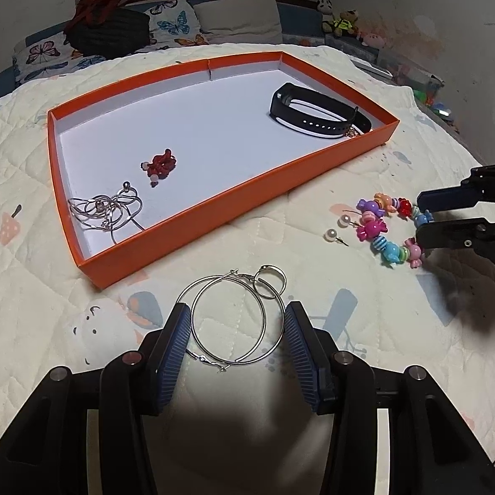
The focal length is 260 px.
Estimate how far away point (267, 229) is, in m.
0.159
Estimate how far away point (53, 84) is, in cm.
24.4
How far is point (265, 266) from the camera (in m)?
0.144
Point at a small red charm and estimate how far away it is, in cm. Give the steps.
Pixel: (161, 164)
Endpoints: (147, 175), (175, 158)
Size in the image = sqrt((175 - 147)**2 + (175 - 158)**2) = 33 px
True size ~ 2.3 cm
Distance from the camera = focal length * true size / size in the image = 260 * 2.3 / 33 = 18.1 cm
